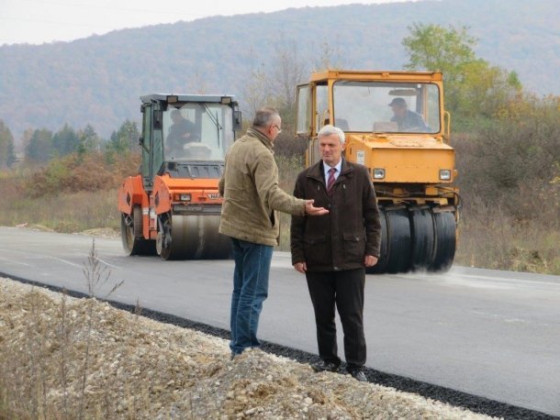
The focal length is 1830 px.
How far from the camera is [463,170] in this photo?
48.5m

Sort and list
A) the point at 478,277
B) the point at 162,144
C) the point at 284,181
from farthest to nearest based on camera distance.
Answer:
the point at 284,181 → the point at 162,144 → the point at 478,277

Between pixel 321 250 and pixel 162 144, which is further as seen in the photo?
pixel 162 144

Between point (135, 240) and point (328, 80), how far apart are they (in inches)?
297

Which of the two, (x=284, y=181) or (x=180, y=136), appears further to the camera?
(x=284, y=181)

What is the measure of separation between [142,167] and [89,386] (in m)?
21.7

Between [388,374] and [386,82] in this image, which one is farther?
[386,82]

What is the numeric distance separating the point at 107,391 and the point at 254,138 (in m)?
2.87

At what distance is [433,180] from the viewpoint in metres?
26.4

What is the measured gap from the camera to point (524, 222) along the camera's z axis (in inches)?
1590

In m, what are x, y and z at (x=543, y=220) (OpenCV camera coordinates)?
(5.86, 0.24, 40.66)

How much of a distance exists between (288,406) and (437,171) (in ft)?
54.3

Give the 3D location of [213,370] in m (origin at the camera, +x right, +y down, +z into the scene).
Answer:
(-0.43, 1.05, 11.93)

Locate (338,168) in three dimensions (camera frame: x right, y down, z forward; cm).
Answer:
(41, -29, 1275)

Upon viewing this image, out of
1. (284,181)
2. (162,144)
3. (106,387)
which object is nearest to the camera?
(106,387)

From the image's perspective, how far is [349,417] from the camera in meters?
9.86

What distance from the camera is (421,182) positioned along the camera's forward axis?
26.5 metres

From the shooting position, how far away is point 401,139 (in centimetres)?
2685

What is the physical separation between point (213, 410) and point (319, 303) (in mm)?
2588

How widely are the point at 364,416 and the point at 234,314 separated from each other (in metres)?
3.52

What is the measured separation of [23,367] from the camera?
12.4 meters

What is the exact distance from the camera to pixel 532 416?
10776 mm

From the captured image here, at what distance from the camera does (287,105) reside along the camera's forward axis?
74955mm
